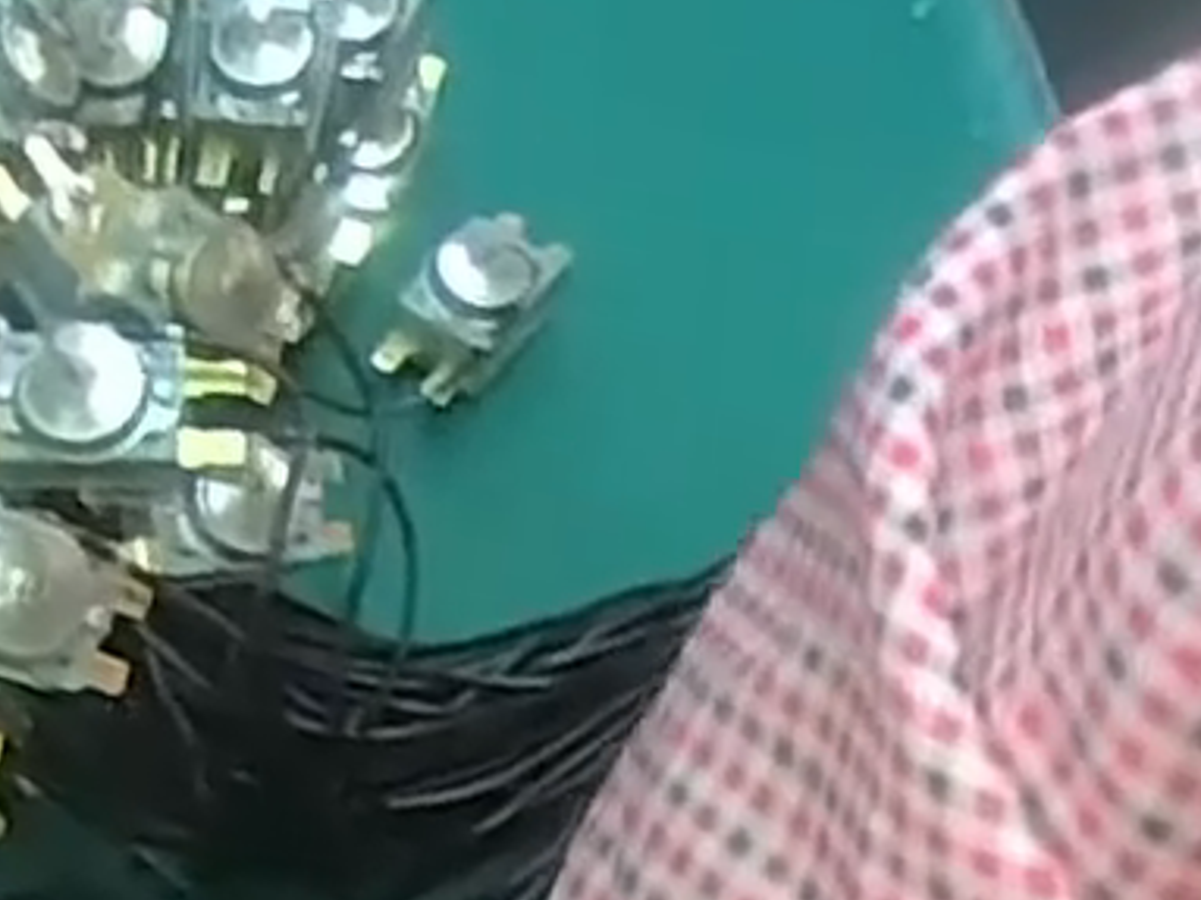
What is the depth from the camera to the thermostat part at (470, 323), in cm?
55.0
